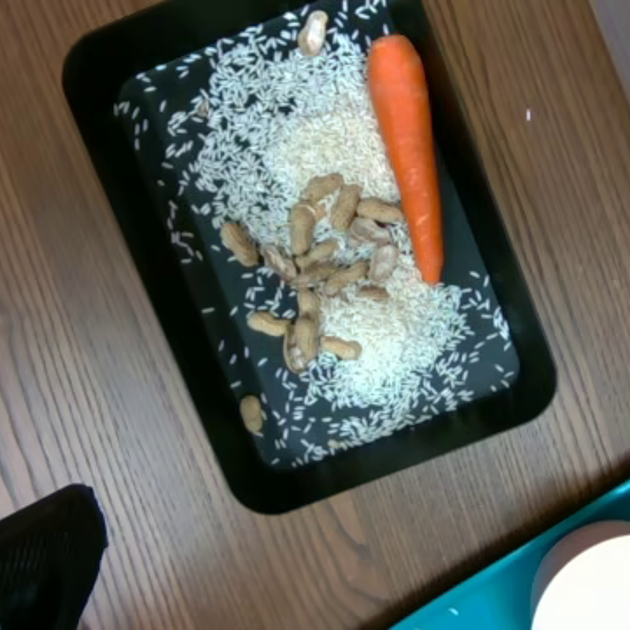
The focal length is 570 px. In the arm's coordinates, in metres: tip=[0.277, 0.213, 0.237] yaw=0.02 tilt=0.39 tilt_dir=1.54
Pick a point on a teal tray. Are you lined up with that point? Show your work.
Teal tray: pixel (487, 602)
Going straight down, the gripper lands at: (364, 347)
Gap right in the image ≈ 0.076 m
Gap up in the image ≈ -0.159 m
Image right, in the arm's axes = (cos(yaw), sin(yaw)) = (cos(0.02), sin(0.02)) = (1.000, 0.020)
Image up, in the arm's axes = (-sin(yaw), cos(yaw)) = (-0.020, 1.000)
Move = gap right × image right + gap up × image up = 0.076 × (1.000, 0.020) + (-0.159) × (-0.020, 1.000) = (0.079, -0.157) m
Target = tip + move = (0.277, 0.213) + (0.079, -0.157) = (0.356, 0.056) m
Length of the move = √(0.079² + (-0.157)²) = 0.176 m
Lined up (within 0.02 m)? 0.176 ≥ 0.02, so no
